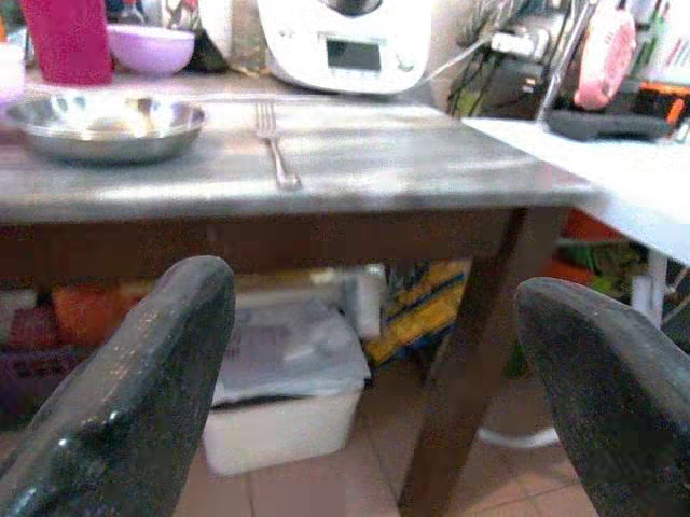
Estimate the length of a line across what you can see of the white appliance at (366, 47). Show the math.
Actual size: about 27.3 cm
Edges: (268, 47), (428, 47)
Apparent size = 428 - 268 = 160 px
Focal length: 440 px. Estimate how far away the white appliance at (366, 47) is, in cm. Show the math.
Distance = focal length * actual size / apparent size = 440 * 27.3 / 160 = 75.1 cm
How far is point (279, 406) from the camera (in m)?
0.83
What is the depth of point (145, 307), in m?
0.07
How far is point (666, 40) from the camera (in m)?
0.80
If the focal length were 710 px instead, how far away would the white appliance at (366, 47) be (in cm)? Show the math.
Distance = focal length * actual size / apparent size = 710 * 27.3 / 160 = 121.1 cm
